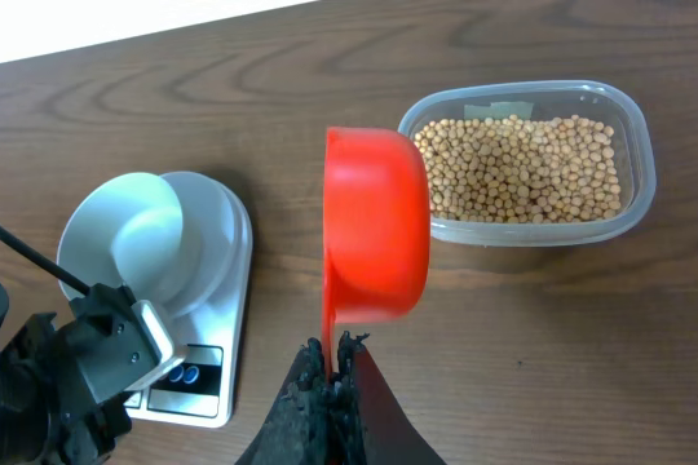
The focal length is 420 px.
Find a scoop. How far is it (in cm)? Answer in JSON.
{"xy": [378, 215], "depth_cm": 9.6}
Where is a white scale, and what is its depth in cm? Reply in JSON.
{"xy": [188, 399], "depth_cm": 33.8}
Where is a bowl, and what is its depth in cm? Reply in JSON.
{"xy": [538, 101], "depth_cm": 30.1}
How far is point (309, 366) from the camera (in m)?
0.087
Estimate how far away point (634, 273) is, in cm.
30.0
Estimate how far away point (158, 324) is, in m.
0.249
